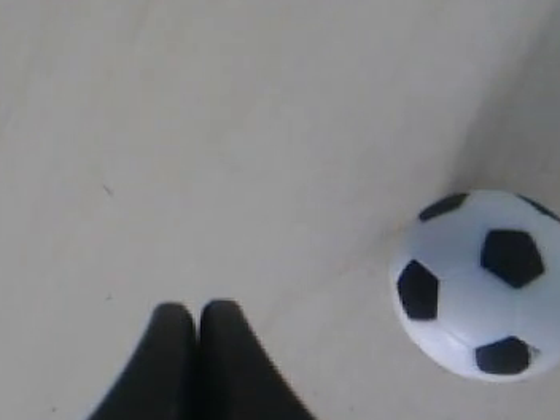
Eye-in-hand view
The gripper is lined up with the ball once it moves 2.0 inches right and 0.2 inches up.
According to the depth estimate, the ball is 5.3 inches from the camera.
